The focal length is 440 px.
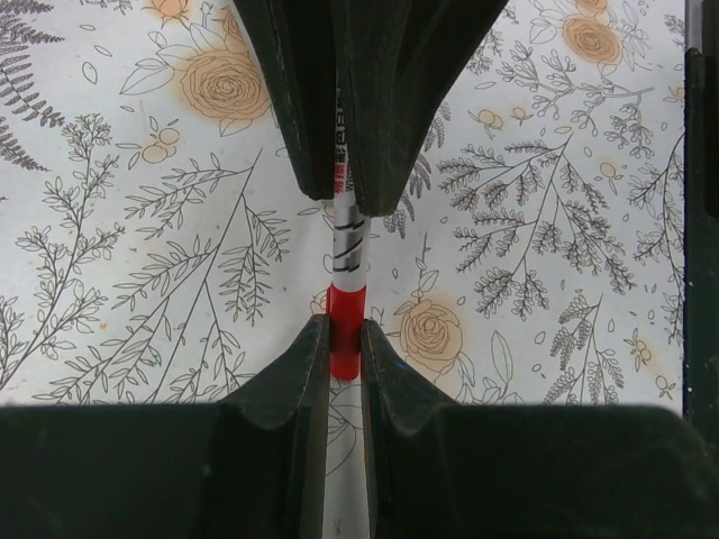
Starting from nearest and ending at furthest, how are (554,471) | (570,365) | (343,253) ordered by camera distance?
(554,471) < (343,253) < (570,365)

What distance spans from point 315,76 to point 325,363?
0.066m

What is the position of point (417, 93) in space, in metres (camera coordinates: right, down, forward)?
(0.014, -0.038, 0.093)

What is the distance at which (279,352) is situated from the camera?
160mm

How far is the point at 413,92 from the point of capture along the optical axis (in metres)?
0.091

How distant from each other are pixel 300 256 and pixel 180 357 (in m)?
0.058

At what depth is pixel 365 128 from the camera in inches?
3.31

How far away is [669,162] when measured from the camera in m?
0.239

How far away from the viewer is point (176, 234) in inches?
6.64

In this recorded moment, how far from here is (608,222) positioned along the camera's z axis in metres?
0.214

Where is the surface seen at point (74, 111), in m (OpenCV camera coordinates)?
(-0.114, -0.067, 0.179)

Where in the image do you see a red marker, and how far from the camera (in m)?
[347,241], 0.118 m

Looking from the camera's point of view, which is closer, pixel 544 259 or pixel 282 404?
pixel 282 404

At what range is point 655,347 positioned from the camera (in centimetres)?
19.3

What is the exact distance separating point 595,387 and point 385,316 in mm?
93

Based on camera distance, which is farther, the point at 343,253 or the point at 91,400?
the point at 91,400

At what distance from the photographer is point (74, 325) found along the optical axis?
0.149 m

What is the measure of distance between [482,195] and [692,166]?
0.136m
